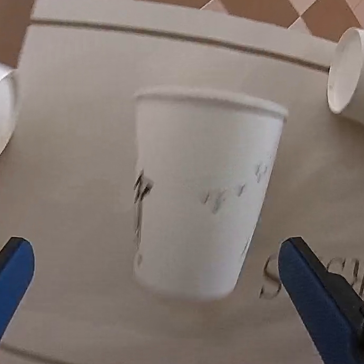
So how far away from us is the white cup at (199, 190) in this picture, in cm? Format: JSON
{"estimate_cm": 12.7}
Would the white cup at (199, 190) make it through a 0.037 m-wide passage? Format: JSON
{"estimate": false}
